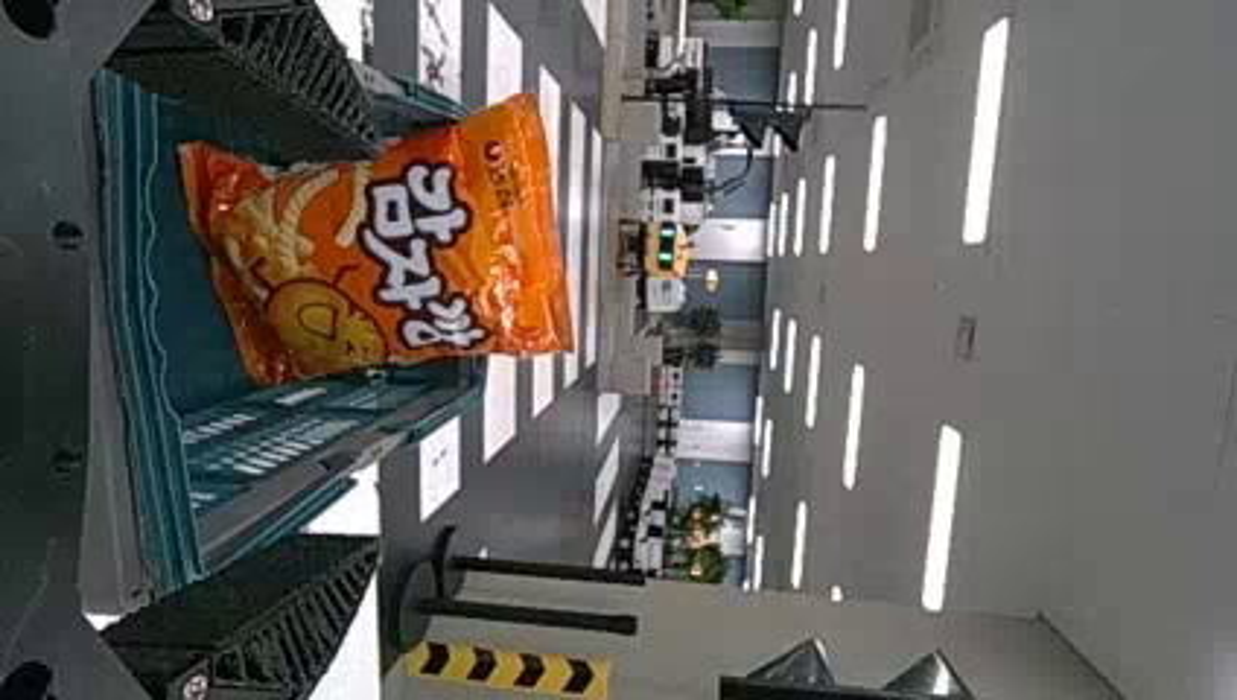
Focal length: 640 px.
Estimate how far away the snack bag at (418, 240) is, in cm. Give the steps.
Physical size ≈ 21.6 cm
Edge pixels: (214, 270), (555, 221)
Size in the image = √((555 − 214)² + (270 − 221)²) = 345 px
Distance from the camera = focal length × physical size / size in the image = 640 × 21.6 / 345 = 40.1 cm
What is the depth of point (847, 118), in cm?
733.1
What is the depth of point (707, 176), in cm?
958.8
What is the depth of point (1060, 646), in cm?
261.9
